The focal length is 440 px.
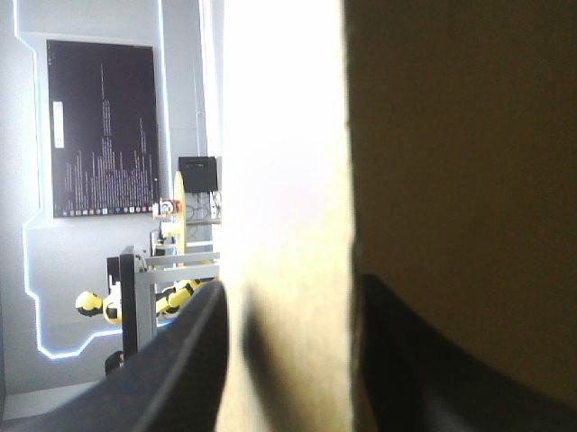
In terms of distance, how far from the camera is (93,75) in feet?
12.583

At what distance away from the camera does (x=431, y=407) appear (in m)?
0.064

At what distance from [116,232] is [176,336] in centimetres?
407.2

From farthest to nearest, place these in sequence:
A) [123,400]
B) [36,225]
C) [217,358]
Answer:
[36,225]
[217,358]
[123,400]

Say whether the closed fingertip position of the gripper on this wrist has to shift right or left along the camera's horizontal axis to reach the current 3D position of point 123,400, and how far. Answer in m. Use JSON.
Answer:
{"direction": "left", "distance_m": 0.025}

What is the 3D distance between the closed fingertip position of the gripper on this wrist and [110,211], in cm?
404.2

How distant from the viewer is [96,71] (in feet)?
12.614

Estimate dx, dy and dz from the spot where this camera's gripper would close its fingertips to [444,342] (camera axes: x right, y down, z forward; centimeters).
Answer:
(2.8, -0.4, -3.7)

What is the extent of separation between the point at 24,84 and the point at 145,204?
137.3cm

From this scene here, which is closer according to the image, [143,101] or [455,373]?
[455,373]

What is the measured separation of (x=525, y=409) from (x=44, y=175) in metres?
4.203

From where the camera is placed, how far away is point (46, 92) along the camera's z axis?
12.253 feet

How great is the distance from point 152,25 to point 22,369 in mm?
3113

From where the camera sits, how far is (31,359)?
12.245ft

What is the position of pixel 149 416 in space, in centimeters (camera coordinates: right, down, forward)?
(-1.9, 3.1, 6.2)

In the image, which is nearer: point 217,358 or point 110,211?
point 217,358

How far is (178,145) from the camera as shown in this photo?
4.016 meters

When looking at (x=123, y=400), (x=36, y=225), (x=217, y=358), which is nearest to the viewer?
(x=123, y=400)

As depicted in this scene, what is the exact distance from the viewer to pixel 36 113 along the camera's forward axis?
372.6 cm

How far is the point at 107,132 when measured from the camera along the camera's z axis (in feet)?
12.678

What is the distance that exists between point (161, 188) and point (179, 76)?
102.8 cm

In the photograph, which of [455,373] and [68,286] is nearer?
[455,373]

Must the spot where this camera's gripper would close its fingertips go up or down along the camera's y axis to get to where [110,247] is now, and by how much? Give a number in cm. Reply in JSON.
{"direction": "down", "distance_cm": 42.9}

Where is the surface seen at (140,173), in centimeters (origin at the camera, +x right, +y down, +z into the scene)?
(-127.4, -18.2, 393.7)

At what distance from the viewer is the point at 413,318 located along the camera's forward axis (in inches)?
3.63

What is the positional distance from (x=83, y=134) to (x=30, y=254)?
1081 mm

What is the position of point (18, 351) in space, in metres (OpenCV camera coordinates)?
(-2.191, 1.302, 3.707)
